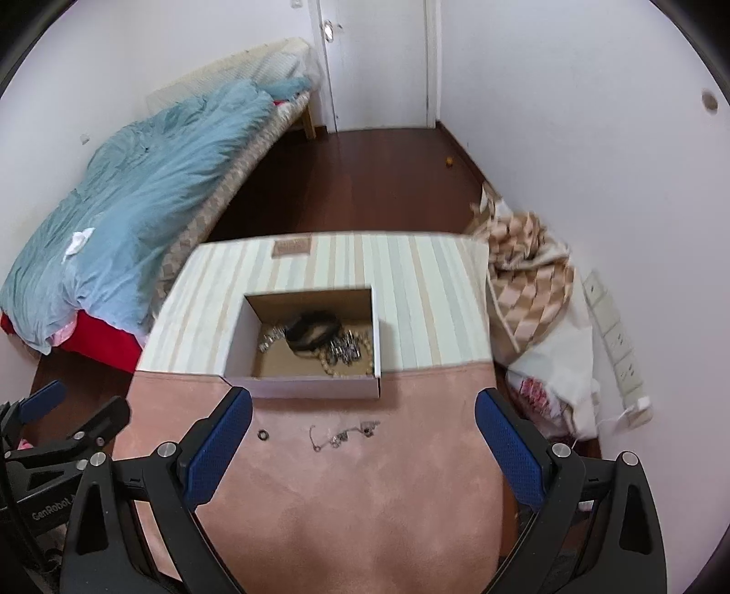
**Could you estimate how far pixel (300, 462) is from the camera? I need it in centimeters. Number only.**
29.0

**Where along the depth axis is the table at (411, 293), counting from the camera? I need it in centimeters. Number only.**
42.3

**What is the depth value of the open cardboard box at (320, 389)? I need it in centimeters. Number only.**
30.4

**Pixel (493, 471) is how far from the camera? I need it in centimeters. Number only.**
26.2

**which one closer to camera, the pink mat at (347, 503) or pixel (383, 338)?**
pink mat at (347, 503)

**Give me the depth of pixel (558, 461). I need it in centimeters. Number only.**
5.8

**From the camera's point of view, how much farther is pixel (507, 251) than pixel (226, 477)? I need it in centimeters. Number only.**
46.2

